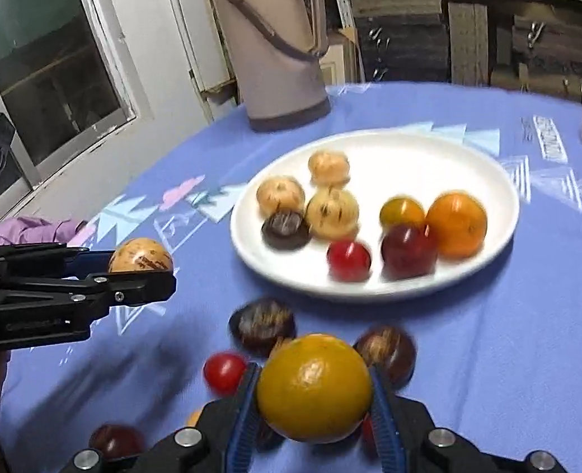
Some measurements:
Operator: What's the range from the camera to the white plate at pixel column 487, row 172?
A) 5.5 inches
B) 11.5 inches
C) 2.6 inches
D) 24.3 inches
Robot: B
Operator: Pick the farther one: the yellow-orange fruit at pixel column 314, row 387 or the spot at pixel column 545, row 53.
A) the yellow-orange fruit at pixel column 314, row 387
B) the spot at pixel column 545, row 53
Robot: B
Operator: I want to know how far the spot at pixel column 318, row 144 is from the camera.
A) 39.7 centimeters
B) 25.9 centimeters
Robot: A
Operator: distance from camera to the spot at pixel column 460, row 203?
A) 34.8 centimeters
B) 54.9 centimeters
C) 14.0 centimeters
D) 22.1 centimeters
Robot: D
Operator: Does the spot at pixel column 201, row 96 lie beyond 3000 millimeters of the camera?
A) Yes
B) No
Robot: B
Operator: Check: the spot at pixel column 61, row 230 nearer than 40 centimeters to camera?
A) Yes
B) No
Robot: B
